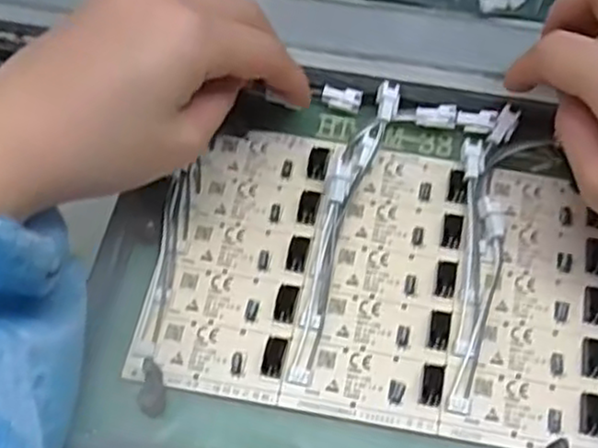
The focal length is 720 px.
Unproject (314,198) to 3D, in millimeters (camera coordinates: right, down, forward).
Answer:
(7, -11, 329)

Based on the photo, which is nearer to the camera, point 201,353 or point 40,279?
point 40,279

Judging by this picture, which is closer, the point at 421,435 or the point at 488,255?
the point at 421,435

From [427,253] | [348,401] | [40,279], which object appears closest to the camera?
[40,279]

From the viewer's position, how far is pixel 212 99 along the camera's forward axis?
29.6 cm

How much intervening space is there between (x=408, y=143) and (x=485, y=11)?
0.294 feet

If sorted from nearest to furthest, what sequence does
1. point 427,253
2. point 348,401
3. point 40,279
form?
1. point 40,279
2. point 348,401
3. point 427,253

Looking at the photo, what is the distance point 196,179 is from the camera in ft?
1.099

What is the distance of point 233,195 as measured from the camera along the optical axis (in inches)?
13.16

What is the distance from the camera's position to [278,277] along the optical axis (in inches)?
12.29

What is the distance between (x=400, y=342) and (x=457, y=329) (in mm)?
24

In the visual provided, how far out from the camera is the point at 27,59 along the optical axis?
272 millimetres

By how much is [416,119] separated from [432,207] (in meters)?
0.044

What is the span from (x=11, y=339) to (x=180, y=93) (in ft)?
0.349

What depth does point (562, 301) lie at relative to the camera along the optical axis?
30.3cm

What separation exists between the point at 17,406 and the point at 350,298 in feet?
0.447

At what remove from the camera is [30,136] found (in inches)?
10.02

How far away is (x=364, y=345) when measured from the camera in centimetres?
29.7

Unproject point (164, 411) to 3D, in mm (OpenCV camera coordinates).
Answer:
(-54, 75, 287)

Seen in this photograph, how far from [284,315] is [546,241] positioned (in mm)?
122

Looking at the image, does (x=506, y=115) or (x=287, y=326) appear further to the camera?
(x=506, y=115)

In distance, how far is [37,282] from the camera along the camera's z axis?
255mm

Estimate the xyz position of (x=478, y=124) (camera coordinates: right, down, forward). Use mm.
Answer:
(85, -47, 340)
